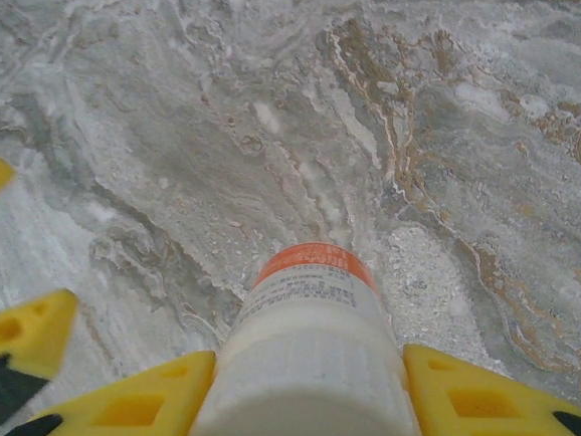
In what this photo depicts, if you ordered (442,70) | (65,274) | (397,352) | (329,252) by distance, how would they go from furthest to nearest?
(65,274) → (442,70) → (329,252) → (397,352)

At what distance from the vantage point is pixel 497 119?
0.249 m

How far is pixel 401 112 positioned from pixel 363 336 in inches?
9.05

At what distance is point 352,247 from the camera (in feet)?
0.932

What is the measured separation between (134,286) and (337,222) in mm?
204

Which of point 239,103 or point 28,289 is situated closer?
point 239,103

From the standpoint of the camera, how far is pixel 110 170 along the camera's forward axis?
1.262ft

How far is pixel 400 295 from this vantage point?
269 millimetres

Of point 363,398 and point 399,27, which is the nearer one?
point 363,398

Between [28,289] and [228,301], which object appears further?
[28,289]

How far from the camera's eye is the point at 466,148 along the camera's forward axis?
25.6 cm

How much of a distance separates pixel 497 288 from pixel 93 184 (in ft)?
1.203

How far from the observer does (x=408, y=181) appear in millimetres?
270

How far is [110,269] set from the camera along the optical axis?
379mm

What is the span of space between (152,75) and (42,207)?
0.189 meters

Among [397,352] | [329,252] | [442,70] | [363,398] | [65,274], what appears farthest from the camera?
[65,274]

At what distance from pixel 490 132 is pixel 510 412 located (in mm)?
223

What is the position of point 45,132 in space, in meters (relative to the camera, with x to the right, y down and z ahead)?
(-0.263, -0.092, 0.426)

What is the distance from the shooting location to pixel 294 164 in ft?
1.003

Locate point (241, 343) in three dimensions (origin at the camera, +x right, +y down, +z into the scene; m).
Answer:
(-0.010, 0.025, 0.078)

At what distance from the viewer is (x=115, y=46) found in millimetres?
390

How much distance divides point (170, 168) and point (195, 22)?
132mm

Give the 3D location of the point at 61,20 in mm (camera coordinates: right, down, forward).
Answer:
(-244, -211, 424)
